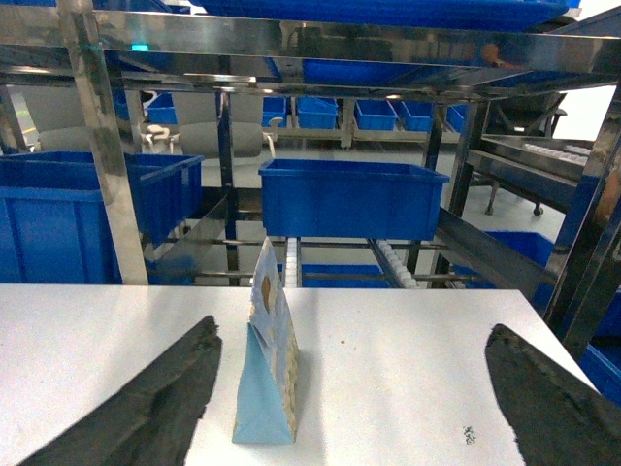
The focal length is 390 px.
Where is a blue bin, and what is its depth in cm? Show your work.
Pixel: (313, 198)
Opposite edges: (263, 197), (439, 201)
Apparent size = √((439 − 263)² + (201 − 197)²) = 176 px
Physical size ≈ 43.0 cm
Distance from the camera = focal length × physical size ÷ apparent size = 390 × 43.0 ÷ 176 = 95.3 cm
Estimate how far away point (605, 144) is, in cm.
52.1
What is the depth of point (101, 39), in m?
0.412
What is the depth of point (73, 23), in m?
0.405
